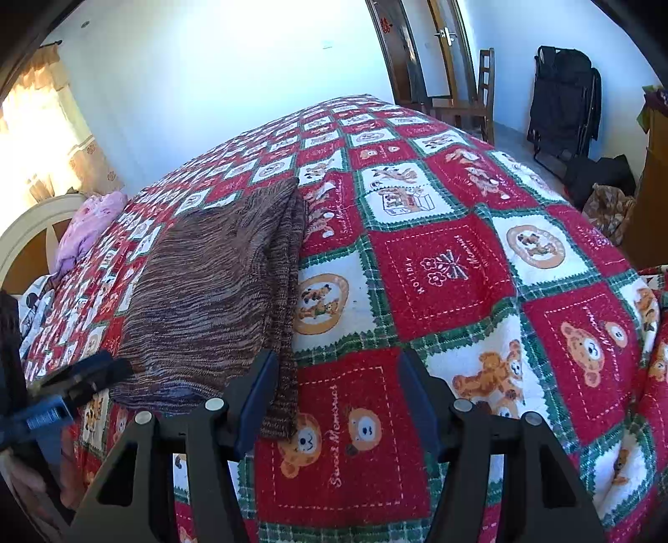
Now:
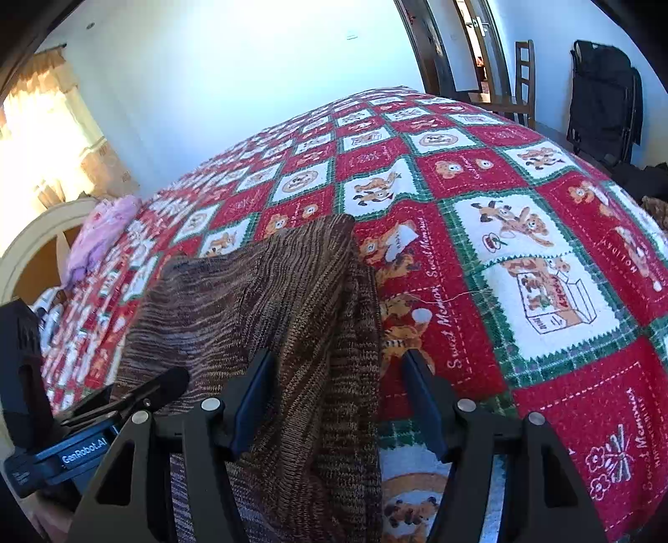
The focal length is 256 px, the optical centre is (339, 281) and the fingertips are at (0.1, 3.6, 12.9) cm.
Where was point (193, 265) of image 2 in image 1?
[200, 212]
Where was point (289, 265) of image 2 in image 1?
[260, 198]
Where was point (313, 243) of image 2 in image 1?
[275, 188]
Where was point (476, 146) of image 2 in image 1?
[394, 139]
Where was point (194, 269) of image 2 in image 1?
[202, 214]
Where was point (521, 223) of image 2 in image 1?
[401, 176]
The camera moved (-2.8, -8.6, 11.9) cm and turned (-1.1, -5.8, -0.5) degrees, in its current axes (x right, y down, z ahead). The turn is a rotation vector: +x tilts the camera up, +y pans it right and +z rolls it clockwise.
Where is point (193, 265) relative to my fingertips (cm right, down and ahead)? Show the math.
Match in image 1: (200, 212)
Lens distortion: too large to triangulate
Depth by eye ≈ 19.5 cm
Right of the camera ≈ -12.6 cm
Down from the camera ≈ -1.4 cm
Offset = (right, down, depth) − fingertips = (-12.6, -1.4, 19.5) − (0.1, 3.6, 12.9) = (-12.7, -5.0, 6.6) cm
Between the fingers? no
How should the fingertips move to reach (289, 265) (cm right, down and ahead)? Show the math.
Match in image 1: (260, 198)
Lens distortion: too large to triangulate
Depth by eye ≈ 14.6 cm
Right of the camera = (x − centre x) × depth / focal length = (289 − 339) × 14.6 / 256 = -2.9 cm
Down from the camera = (y − centre y) × depth / focal length = (265 − 281) × 14.6 / 256 = -0.9 cm
Offset = (right, down, depth) − fingertips = (-2.9, -0.9, 14.6) − (0.1, 3.6, 12.9) = (-3.0, -4.5, 1.7) cm
Between the fingers? no
